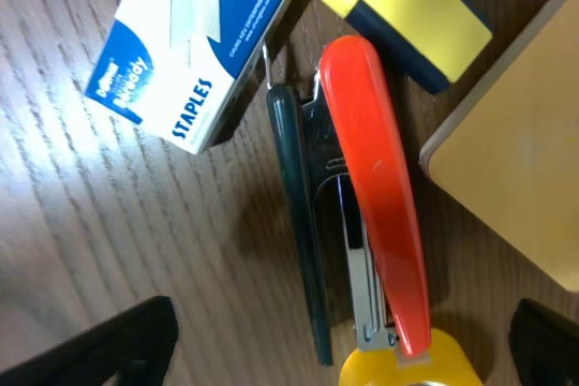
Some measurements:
**Left or right of the gripper: the yellow highlighter located at (429, 33)?**
right

**The yellow spiral-bound notebook located at (550, 153) — how much sideways and how much up or down to line up, in centimeters? Number only. Count right and up as positive.**
(+6.6, +3.6)

**Is the yellow highlighter located at (429, 33) beyond where the jaws end up after a 4 centimetres advance along their pointing direction?**
No

**How far back from the lens is the yellow spiral-bound notebook located at (550, 153), in centimeters? Number only.**
10.7

**on the wrist cam picture how far up or down is the yellow highlighter located at (429, 33) from where the fingers aim
I need it in centimeters. Number only. Positive means up.**
+7.0

